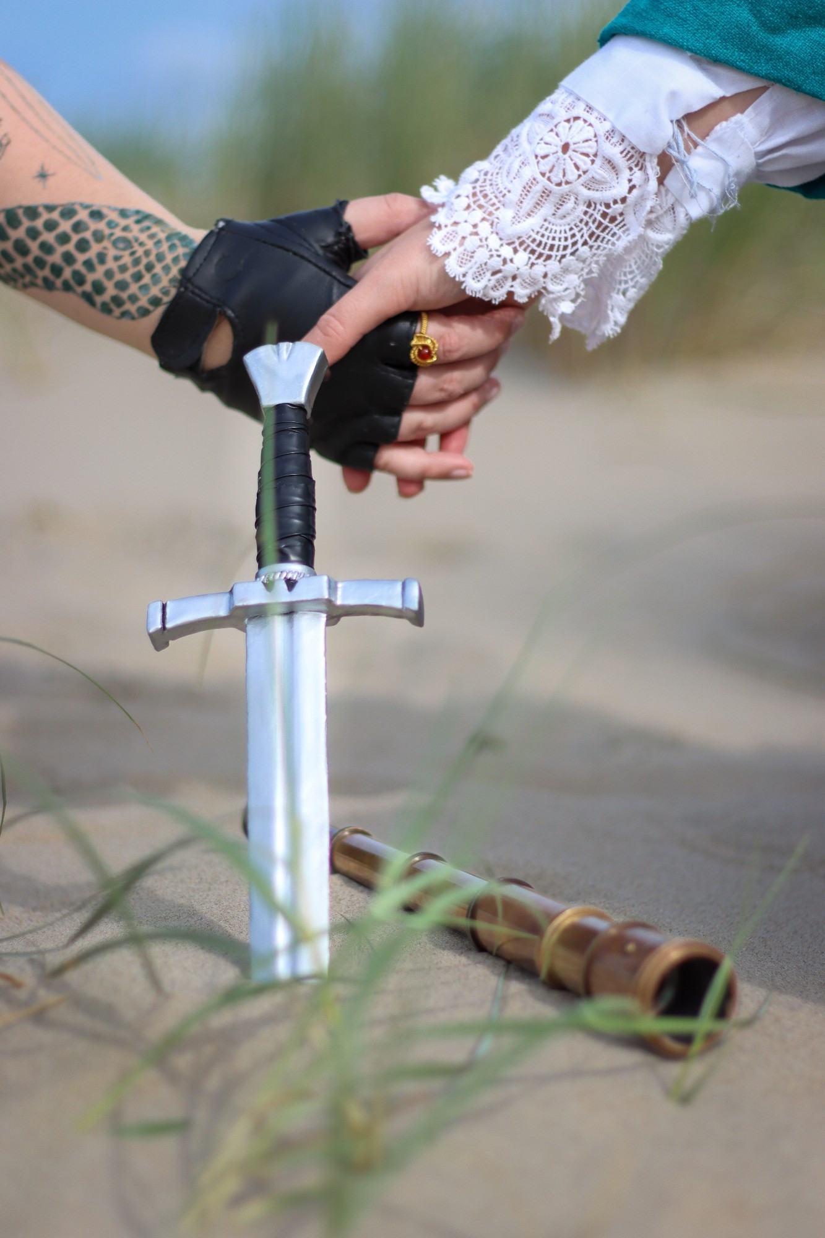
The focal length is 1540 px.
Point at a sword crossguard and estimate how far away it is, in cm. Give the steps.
Pixel: (283, 601)
Edge pixels: (146, 616), (419, 592)
Apparent size = √((419 − 146)² + (616 − 592)²) = 274 px
Physical size ≈ 13.1 cm
Distance = focal length × physical size ÷ apparent size = 1540 × 13.1 ÷ 274 = 73.6 cm
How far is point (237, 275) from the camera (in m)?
0.970
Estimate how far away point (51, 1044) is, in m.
0.631
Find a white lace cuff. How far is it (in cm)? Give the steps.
Pixel: (560, 220)
Edge pixels: (421, 193), (686, 228)
Apparent size = √((686 − 421)² + (228 − 193)²) = 267 px
Physical size ≈ 15.6 cm
Distance = focal length × physical size ÷ apparent size = 1540 × 15.6 ÷ 267 = 90.0 cm
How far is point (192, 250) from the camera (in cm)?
98.8
